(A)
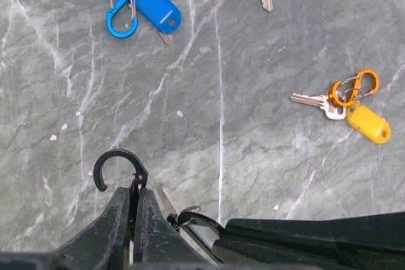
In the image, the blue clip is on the left.
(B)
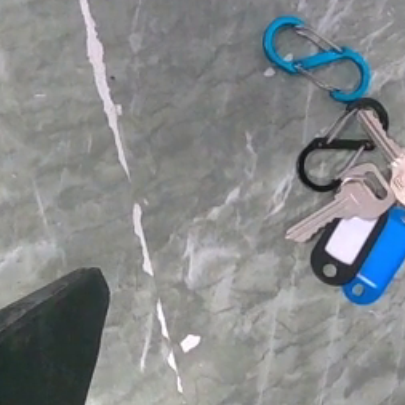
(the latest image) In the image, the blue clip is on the right.
